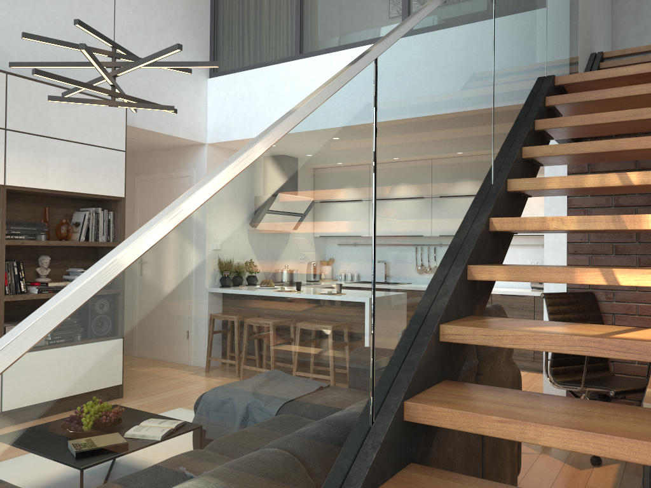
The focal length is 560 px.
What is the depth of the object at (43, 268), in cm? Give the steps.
Endpoints: (43, 255), (43, 281)
Physical size ≈ 21.0 cm
Apparent size = 281 - 255 = 26 px
Depth = focal length × physical size / apparent size = 560 × 21.0 / 26 = 452.3 cm
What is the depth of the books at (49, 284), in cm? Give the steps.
Endpoints: (28, 284), (69, 283)
Physical size ≈ 31.8 cm
Apparent size = √((69 - 28)² + (284 - 283)²) = 41 px
Depth = focal length × physical size / apparent size = 560 × 31.8 / 41 = 434.3 cm
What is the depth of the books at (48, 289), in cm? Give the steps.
Endpoints: (27, 288), (62, 288)
Physical size ≈ 27.1 cm
Apparent size = 62 - 27 = 35 px
Depth = focal length × physical size / apparent size = 560 × 27.1 / 35 = 433.6 cm
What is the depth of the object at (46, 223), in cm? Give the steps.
Endpoints: (46, 206), (46, 240)
Physical size ≈ 26.2 cm
Apparent size = 240 - 206 = 34 px
Depth = focal length × physical size / apparent size = 560 × 26.2 / 34 = 431.5 cm
